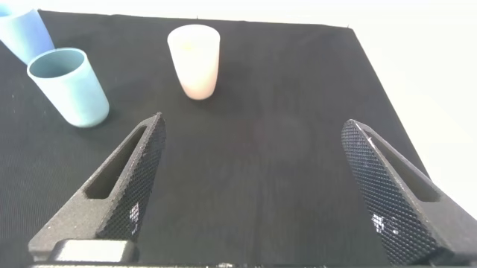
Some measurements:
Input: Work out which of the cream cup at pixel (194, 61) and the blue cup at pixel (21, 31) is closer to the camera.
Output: The cream cup.
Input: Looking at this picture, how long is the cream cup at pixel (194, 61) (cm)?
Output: 12.0 cm.
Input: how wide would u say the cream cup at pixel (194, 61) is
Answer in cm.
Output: 7.1 cm.
